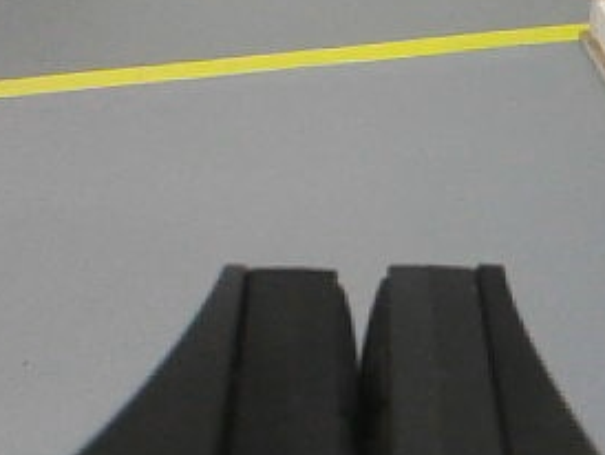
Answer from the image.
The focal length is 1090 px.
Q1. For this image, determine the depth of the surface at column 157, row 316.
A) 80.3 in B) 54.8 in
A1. B)

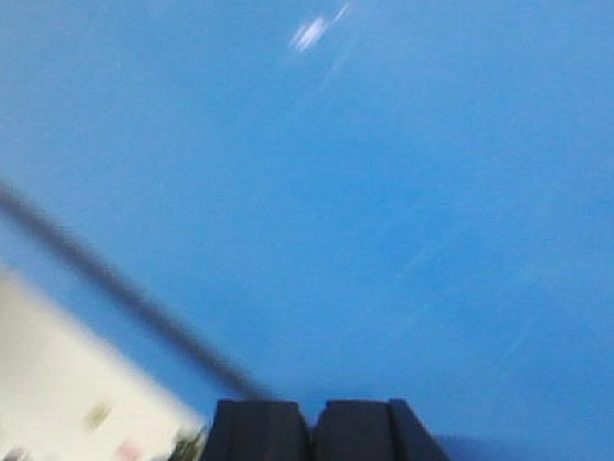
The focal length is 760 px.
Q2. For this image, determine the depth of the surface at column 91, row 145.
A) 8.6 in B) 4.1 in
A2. A)

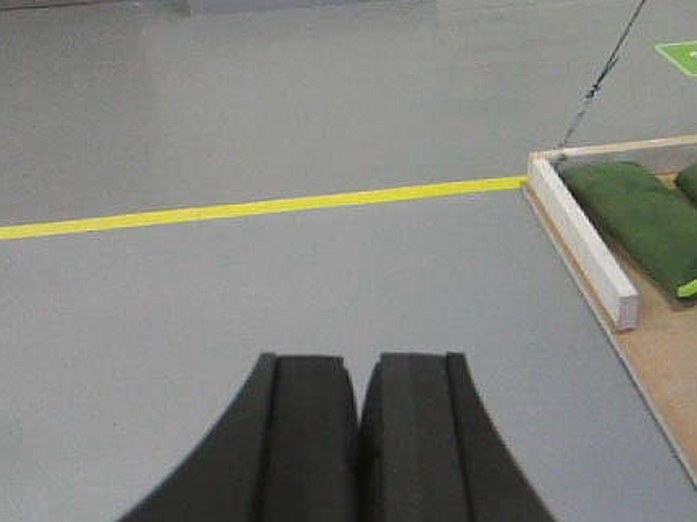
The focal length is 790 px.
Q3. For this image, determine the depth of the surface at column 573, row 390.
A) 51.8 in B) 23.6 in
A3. A)

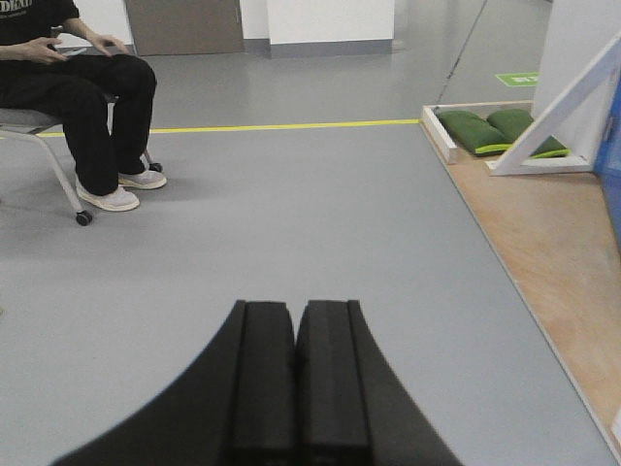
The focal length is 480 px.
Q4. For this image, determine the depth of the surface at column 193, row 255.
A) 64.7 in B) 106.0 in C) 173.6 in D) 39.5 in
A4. A)

